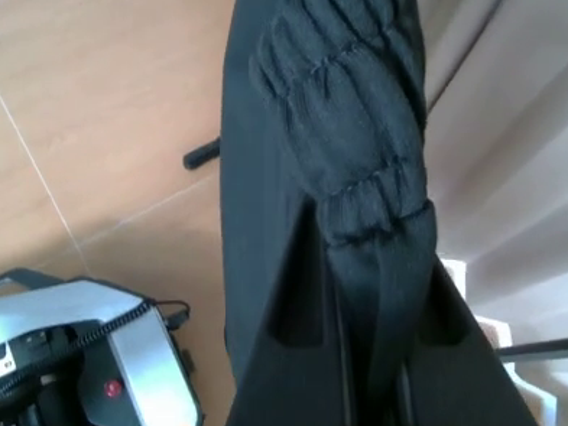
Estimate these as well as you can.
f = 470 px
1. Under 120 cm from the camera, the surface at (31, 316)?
Yes
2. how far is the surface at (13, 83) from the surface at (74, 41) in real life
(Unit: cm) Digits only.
21
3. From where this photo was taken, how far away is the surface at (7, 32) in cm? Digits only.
138
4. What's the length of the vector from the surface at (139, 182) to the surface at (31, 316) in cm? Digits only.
47
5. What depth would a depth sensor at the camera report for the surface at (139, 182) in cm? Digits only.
129
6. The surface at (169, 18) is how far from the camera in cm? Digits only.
147
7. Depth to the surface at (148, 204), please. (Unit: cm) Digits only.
127
